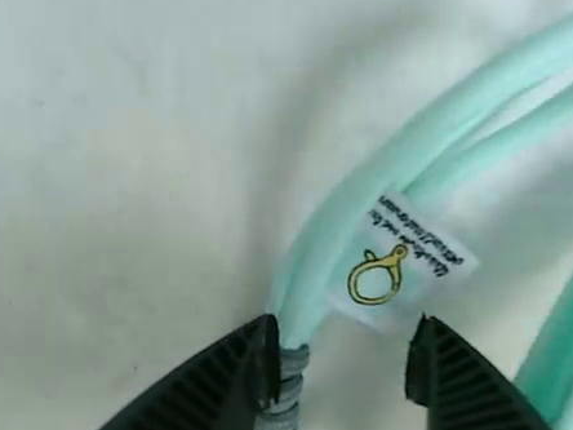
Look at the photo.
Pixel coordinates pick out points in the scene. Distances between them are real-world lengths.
> How far off is the spot at [266, 213] from the spot at [118, 182]?
approximately 1.4 inches
> For this image, determine the depth of the spot at [328, 421].
approximately 6.0 inches
> How far does the spot at [118, 182] lie from the point of view of this shot?
approximately 5.6 inches
> What is the distance between the camera and the spot at [189, 231]?
approximately 5.7 inches
